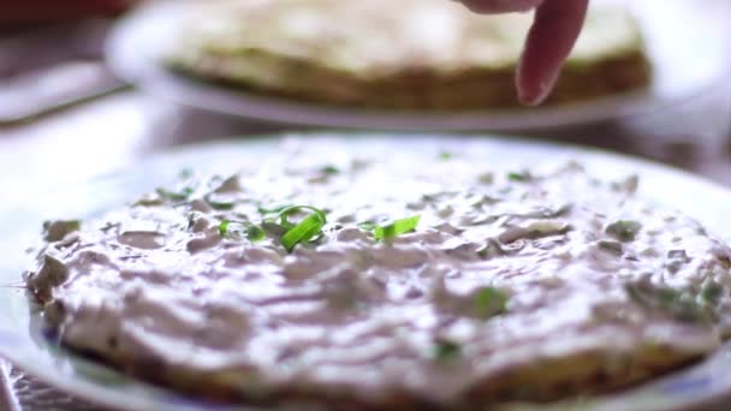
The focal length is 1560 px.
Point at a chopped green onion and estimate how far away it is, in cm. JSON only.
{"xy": [301, 227], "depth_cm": 51.5}
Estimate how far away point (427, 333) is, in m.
0.46
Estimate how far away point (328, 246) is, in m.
0.50
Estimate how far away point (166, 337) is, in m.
0.47
